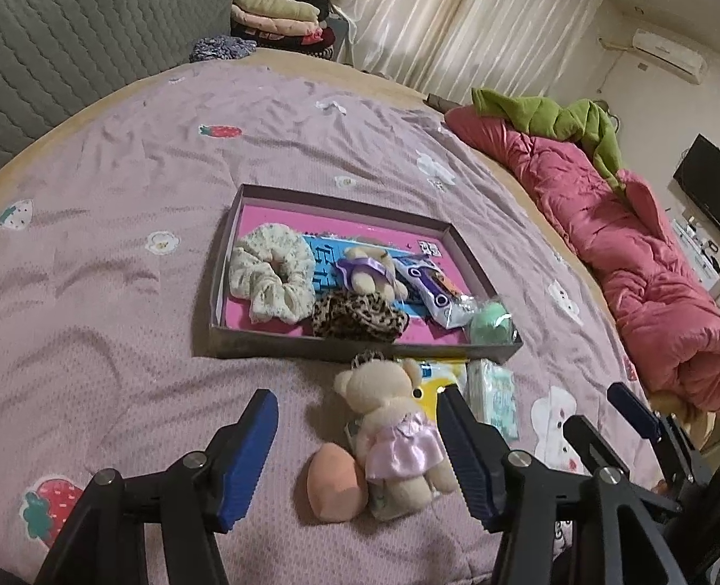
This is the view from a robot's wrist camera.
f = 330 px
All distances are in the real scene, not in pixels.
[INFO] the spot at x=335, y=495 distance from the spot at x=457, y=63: 123.3 inches
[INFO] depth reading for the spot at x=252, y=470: 3.3 inches
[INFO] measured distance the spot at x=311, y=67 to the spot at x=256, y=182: 42.4 inches
